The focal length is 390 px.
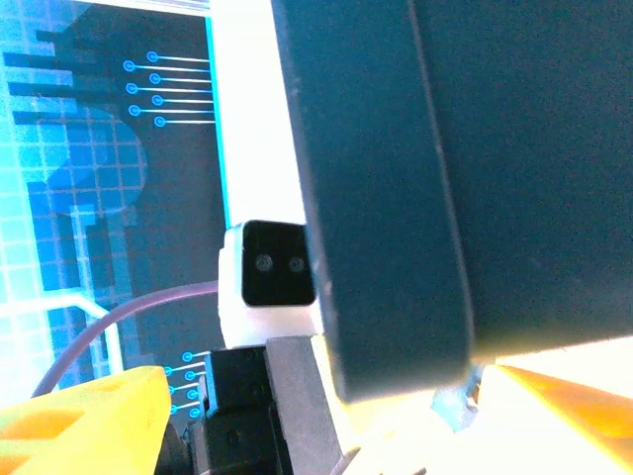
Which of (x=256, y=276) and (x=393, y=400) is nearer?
(x=393, y=400)

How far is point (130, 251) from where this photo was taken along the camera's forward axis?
2.187 feet

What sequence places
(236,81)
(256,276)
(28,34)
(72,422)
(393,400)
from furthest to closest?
(28,34) > (236,81) > (256,276) > (393,400) > (72,422)

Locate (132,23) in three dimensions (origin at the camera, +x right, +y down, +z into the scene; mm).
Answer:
(-313, -367, 644)

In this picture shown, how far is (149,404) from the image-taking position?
0.085 metres

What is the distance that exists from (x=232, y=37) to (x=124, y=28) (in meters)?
0.243

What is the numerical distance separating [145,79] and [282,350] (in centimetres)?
67.2

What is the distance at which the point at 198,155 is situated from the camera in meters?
0.708

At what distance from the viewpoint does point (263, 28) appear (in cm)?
42.6

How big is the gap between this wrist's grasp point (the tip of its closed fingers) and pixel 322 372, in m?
0.025

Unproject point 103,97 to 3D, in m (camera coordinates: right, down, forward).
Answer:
(-0.355, -0.238, 0.634)

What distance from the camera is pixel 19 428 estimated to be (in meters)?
0.068

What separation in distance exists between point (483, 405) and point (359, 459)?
0.040 meters

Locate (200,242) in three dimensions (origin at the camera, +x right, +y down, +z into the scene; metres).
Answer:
(-0.218, 0.003, 0.719)

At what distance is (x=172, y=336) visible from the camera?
2.307 feet

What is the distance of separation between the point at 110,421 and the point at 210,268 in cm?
68.0

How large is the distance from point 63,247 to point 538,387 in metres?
0.713

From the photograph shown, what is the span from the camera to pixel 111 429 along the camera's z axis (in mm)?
70

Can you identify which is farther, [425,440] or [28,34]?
[28,34]

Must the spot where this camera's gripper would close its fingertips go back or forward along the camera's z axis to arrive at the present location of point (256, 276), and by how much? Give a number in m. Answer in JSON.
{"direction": "forward", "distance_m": 0.086}

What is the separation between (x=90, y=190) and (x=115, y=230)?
2.94 inches

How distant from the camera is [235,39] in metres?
0.525

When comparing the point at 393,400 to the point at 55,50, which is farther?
the point at 55,50

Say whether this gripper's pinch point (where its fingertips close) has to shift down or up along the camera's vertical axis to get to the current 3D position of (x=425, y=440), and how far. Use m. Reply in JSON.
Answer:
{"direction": "down", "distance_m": 0.031}

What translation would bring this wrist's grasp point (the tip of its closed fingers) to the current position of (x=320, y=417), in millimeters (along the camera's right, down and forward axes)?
(0, 19, 24)

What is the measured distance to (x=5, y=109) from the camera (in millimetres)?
580

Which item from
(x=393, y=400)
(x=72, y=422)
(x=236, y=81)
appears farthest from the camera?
(x=236, y=81)
